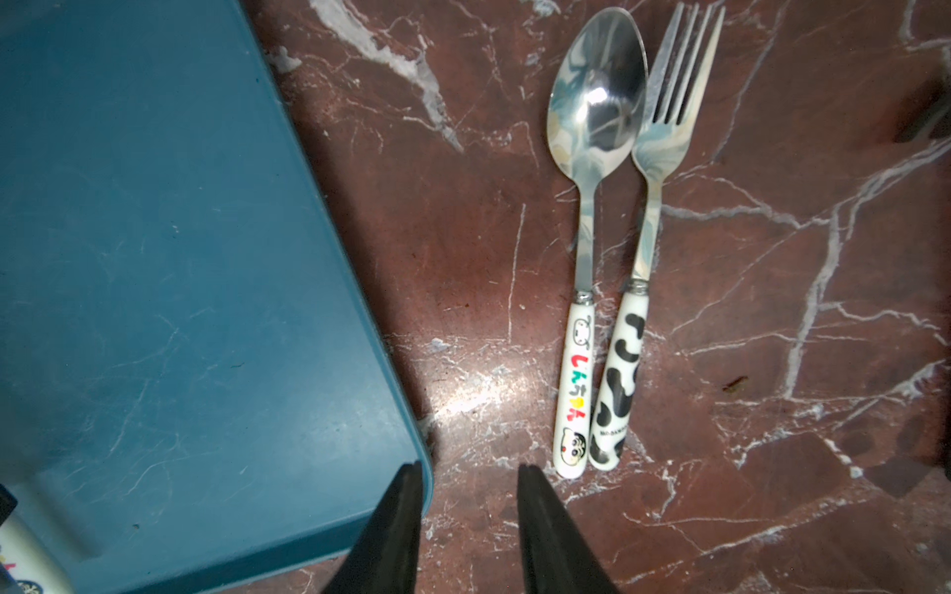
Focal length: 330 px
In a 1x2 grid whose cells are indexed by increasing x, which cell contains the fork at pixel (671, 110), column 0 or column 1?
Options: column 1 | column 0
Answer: column 1
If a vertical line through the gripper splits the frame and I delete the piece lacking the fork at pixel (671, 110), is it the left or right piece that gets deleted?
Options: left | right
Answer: left
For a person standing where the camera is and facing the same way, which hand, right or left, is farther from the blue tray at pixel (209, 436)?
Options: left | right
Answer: right
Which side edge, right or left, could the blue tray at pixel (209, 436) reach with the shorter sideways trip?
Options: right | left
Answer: left
